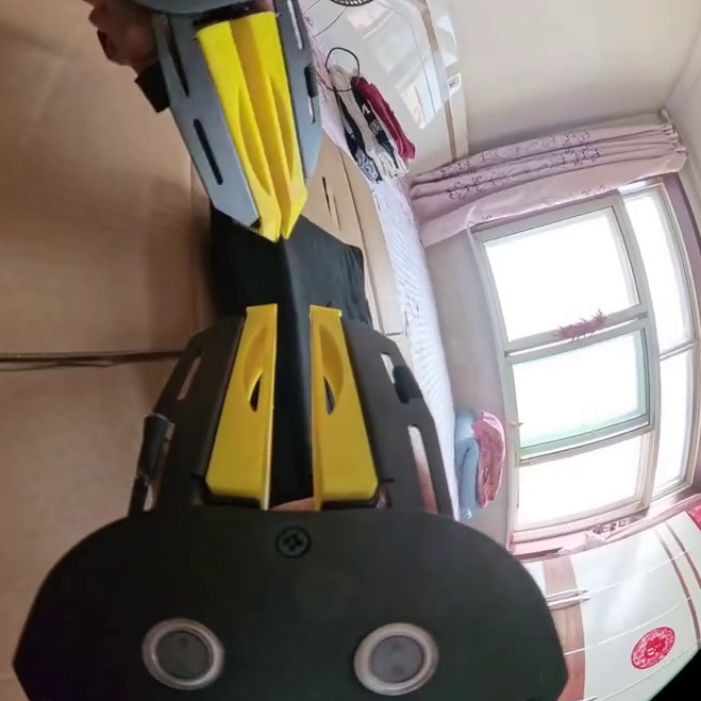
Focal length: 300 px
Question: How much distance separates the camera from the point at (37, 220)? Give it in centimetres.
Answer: around 8.8 centimetres

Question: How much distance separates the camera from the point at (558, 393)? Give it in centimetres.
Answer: around 215.6 centimetres

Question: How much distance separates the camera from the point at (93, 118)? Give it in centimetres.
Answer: around 10.8 centimetres

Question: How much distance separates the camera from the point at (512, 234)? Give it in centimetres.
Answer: around 218.2 centimetres

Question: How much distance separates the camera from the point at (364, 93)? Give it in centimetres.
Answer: around 76.9 centimetres

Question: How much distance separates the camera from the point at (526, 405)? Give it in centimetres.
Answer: around 224.9 centimetres

